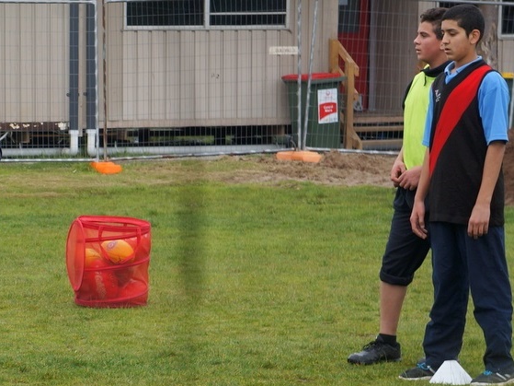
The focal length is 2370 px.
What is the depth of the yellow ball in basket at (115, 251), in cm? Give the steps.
Edge pixels: (101, 251), (134, 251)
Actual size ~ 23.7 cm
Apparent size = 134 - 101 = 33 px
Distance = focal length * actual size / apparent size = 2370 * 23.7 / 33 = 1702.1 cm
